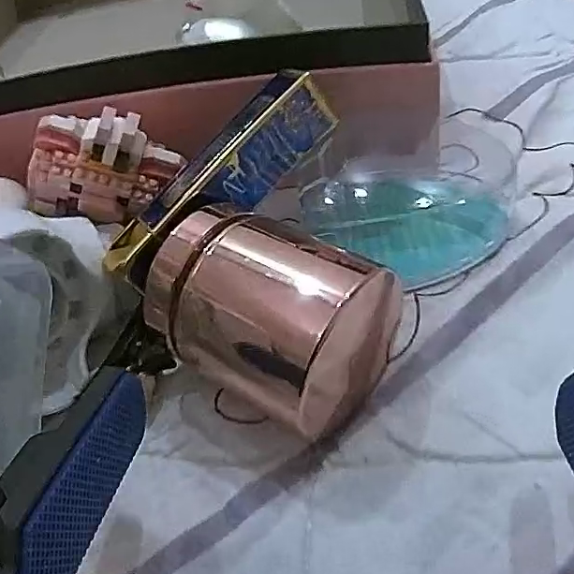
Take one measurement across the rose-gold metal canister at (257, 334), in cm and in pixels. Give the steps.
True span ≈ 4.1 cm
Edge pixels: (230, 390), (307, 235)
Span in the image = √((307 - 230)² + (390 - 235)²) = 173 px
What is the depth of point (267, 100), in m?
0.166
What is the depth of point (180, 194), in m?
0.155
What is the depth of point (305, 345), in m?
0.119
